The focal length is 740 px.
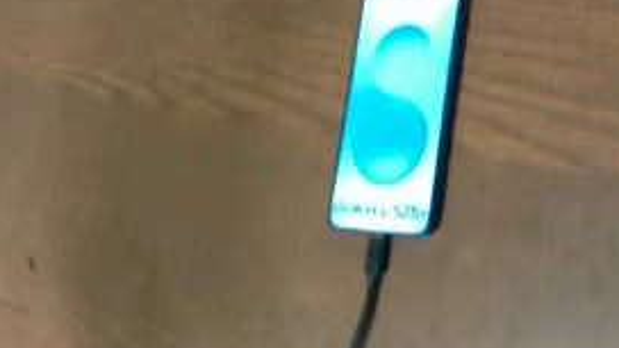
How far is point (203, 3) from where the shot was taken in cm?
59.0

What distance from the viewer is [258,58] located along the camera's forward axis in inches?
21.28

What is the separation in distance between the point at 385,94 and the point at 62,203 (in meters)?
0.32

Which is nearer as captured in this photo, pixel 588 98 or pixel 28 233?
pixel 588 98

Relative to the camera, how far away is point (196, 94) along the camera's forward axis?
0.57 meters

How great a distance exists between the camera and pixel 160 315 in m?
0.55

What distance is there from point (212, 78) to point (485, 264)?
0.870 ft

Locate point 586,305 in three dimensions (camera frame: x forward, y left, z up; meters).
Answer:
(0.354, -0.139, -0.067)

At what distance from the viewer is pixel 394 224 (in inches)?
16.80

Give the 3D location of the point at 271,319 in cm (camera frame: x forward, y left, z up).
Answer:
(48.3, 2.1, -9.2)

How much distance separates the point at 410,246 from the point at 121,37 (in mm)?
339

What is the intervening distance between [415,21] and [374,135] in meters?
0.07

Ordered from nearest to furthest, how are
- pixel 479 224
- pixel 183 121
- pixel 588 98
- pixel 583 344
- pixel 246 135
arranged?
1. pixel 583 344
2. pixel 588 98
3. pixel 479 224
4. pixel 246 135
5. pixel 183 121

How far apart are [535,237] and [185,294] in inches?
10.29

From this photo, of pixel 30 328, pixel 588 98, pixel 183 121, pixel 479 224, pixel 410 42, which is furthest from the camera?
pixel 30 328

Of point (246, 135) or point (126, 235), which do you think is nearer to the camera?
point (246, 135)

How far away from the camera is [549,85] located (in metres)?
0.39

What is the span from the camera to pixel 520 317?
1.232 ft

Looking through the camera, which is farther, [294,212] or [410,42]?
[294,212]

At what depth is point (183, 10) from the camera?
604 mm

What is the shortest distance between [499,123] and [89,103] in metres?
0.38

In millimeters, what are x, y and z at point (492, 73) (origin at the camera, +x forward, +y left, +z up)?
(415, -106, 58)

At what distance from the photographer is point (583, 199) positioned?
1.200 ft
